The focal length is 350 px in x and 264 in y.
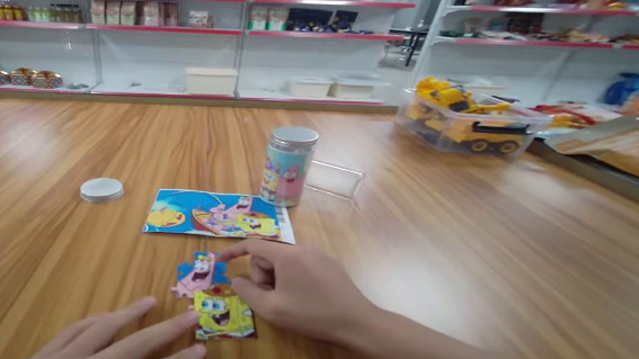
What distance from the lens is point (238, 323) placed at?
0.30 meters

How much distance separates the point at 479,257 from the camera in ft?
1.52

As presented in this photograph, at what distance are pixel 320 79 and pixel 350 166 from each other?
101.21 inches

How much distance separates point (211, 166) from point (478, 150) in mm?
495

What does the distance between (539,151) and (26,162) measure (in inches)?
34.43

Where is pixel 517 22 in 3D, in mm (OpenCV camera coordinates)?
(1450, -1596, 3084)

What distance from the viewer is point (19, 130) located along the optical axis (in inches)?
19.94

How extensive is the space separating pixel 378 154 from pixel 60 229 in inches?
21.32

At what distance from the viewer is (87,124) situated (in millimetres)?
581

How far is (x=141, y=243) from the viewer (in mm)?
346

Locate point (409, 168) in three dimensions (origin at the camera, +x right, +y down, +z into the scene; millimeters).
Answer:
(137, -28, 658)

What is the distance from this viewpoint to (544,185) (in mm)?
665

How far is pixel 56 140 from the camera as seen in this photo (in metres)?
0.50

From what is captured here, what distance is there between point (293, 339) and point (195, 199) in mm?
221

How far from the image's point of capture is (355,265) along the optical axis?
39.9 centimetres

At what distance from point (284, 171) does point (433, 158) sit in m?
0.38

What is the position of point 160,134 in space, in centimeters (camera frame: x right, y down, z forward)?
(-28.4, -10.5, 59.7)

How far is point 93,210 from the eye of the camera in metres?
0.37
